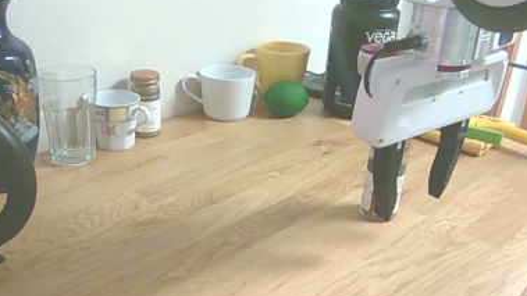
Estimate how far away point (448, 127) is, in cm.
59.9
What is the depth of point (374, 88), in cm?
49.4
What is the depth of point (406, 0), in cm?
51.2
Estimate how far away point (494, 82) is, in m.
0.584
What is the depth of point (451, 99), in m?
0.551
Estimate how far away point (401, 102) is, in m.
0.507
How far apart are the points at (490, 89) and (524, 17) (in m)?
0.232
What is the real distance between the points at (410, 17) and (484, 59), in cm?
9.6
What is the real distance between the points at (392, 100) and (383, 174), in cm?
9.8
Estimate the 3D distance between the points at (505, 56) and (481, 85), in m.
0.037
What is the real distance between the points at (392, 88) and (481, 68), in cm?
13.9
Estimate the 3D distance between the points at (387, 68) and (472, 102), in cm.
14.4
